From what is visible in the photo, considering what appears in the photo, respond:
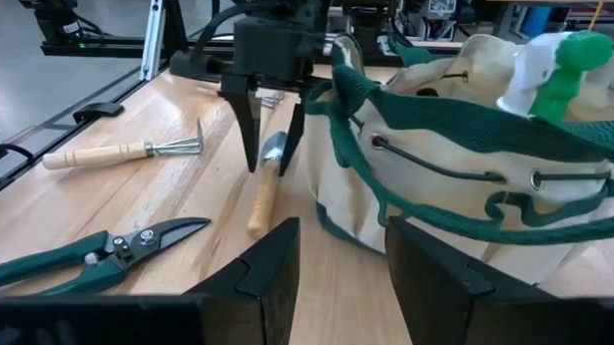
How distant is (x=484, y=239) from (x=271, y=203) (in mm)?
181

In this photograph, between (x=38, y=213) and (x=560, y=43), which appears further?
(x=38, y=213)

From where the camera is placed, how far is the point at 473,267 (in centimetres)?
6.9

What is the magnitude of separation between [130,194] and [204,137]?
11.5 cm

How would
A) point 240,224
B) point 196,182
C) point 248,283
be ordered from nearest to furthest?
point 248,283 → point 240,224 → point 196,182

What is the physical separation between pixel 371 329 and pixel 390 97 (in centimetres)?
14.2

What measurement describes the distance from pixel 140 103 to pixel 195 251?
1.029ft

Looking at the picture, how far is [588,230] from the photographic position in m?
0.127

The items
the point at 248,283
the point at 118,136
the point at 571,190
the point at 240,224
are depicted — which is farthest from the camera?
the point at 118,136

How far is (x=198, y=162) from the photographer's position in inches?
13.66

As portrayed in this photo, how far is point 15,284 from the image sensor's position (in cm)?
22.4

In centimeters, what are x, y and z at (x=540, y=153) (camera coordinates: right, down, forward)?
(9.7, -0.8, 13.2)

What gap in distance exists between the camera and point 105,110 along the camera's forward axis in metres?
0.434

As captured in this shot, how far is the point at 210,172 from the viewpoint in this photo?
33.4 cm

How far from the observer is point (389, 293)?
0.221 metres

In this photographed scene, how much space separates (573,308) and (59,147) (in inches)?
18.46

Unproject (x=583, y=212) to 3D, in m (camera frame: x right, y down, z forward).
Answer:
(0.122, 0.018, 0.140)

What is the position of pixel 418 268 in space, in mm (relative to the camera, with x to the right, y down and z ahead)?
(28, 24, 80)

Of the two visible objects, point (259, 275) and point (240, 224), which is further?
point (240, 224)

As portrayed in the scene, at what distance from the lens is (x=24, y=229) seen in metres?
0.269

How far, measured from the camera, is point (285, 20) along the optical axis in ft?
0.783

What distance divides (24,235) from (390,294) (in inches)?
11.52

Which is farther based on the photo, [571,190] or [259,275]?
[571,190]
